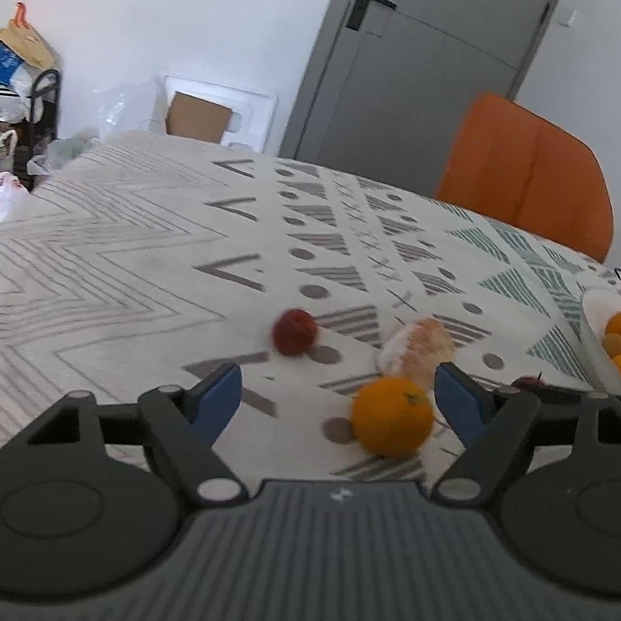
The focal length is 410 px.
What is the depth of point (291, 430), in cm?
17.5
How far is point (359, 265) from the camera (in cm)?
30.7
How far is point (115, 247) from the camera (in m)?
0.230
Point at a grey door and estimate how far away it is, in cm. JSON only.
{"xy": [433, 31], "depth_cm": 138.8}
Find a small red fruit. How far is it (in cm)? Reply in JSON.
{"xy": [295, 332], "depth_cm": 21.0}
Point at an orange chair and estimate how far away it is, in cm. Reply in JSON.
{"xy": [532, 177], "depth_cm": 78.4}
